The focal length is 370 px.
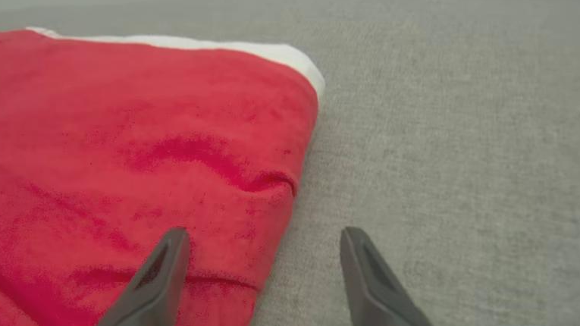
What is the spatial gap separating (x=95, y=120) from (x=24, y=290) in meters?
0.058

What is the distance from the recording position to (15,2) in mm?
832

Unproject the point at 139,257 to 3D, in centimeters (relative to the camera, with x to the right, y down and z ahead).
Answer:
(-4.2, 2.6, 10.0)

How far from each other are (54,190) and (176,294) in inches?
2.20

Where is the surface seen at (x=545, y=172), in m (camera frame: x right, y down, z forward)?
(0.093, 0.004, 0.143)

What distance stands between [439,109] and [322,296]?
10.4 cm

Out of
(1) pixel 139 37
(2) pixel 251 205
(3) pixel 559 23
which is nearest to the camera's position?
(2) pixel 251 205

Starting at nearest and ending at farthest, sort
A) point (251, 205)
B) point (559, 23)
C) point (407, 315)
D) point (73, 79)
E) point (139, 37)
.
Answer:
point (407, 315) → point (251, 205) → point (73, 79) → point (139, 37) → point (559, 23)

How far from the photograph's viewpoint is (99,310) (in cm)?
9.2

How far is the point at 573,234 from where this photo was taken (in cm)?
12.4

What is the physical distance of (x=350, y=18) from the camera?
0.866ft

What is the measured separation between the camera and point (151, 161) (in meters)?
0.119

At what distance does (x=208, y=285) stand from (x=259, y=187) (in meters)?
0.034

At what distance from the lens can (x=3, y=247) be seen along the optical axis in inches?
3.87

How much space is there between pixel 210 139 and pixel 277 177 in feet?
0.081

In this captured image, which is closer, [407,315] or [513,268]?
[407,315]

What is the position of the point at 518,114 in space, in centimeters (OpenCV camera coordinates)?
(9.6, -2.0, 16.8)

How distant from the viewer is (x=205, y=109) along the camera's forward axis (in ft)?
0.423

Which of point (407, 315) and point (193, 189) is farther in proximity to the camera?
point (193, 189)

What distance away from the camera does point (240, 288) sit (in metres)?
0.105

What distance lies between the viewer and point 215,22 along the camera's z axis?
288mm

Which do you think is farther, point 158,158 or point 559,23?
point 559,23

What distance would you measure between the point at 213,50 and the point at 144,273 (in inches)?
3.74
